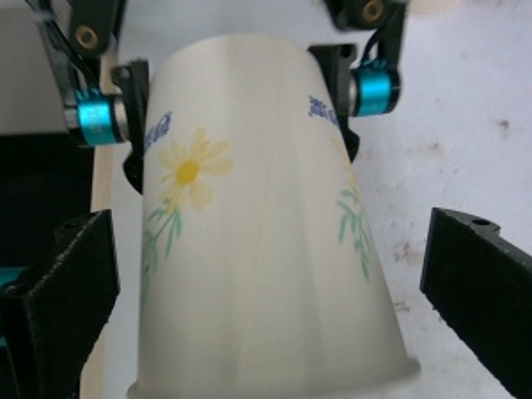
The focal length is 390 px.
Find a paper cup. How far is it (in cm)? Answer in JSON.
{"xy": [268, 325], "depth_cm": 7.3}
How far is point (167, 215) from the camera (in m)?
0.09
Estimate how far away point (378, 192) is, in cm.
23.4
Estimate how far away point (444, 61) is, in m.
0.27
